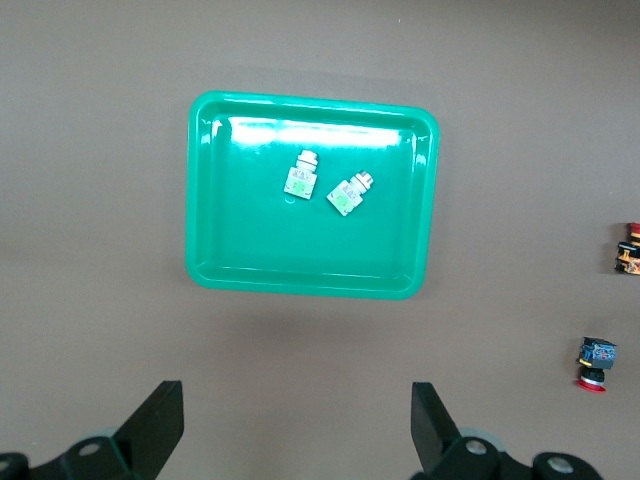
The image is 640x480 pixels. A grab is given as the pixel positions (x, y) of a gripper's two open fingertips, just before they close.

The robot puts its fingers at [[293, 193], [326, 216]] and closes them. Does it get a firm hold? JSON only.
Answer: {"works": false, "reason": "finger_hits_object"}

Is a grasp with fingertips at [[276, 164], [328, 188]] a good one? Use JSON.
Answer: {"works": true}

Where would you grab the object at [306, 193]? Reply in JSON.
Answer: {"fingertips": [[283, 167], [323, 179]]}

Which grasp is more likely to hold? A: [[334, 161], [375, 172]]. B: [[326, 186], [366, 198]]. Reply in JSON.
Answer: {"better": "B", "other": "slips"}

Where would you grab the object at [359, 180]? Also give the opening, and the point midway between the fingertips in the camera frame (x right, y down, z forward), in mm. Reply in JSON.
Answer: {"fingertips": [[337, 175], [365, 205]], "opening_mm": 57, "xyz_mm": [39, -75, 546]}

